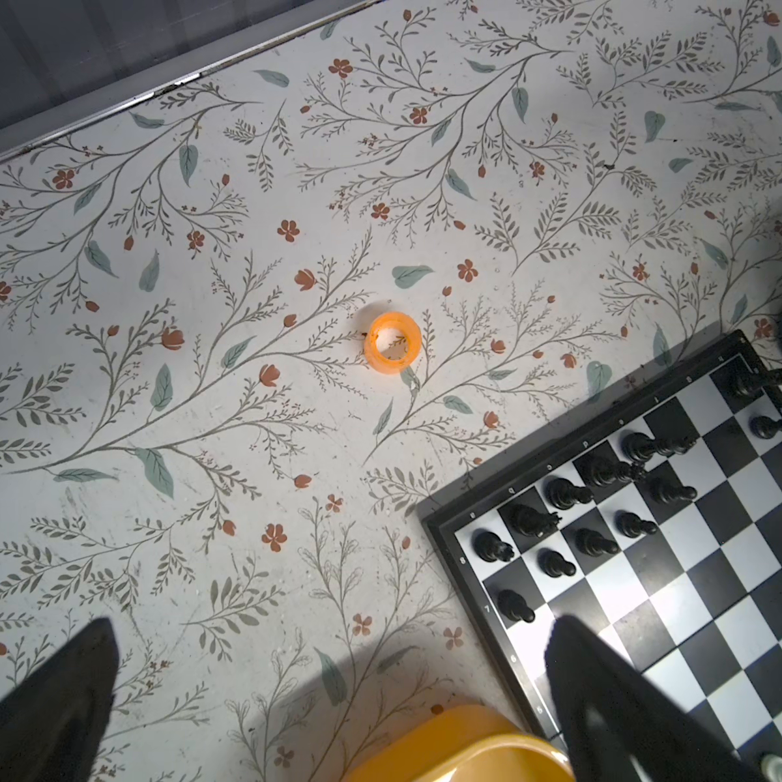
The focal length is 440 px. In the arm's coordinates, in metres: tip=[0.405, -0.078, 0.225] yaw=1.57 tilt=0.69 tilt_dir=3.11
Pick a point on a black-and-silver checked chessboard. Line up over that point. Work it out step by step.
Black-and-silver checked chessboard: pixel (745, 604)
Going straight down, the gripper lands at: (317, 546)
Error right in the image: about 0.287 m
Error up in the image: about -0.037 m
Image right, in the arm's axes = (cos(yaw), sin(yaw)) = (cos(1.57), sin(1.57)) = (0.001, 1.000)
Image up, in the arm's axes = (-sin(yaw), cos(yaw)) = (-1.000, 0.001)
Move = error right * image right + error up * image up = 0.287 * (0.001, 1.000) + (-0.037) * (-1.000, 0.001) = (0.037, 0.287) m
Goal = tip + move = (0.405, -0.078) + (0.037, 0.287) = (0.442, 0.209) m
Distance to move = sqrt(0.037^2 + 0.287^2) = 0.289 m
Lined up before moving (within 0.02 m)? 0.289 >= 0.02, so no
